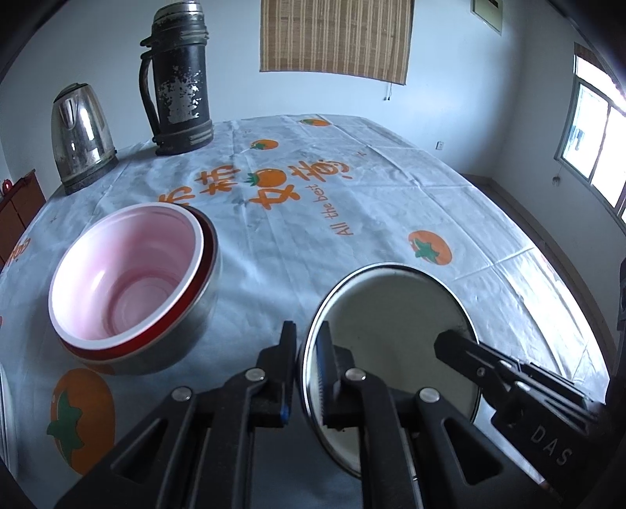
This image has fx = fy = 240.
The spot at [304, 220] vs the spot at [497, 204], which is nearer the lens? spot at [304, 220]
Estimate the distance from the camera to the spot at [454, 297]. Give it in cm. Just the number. 11.7
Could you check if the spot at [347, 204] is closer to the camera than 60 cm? Yes
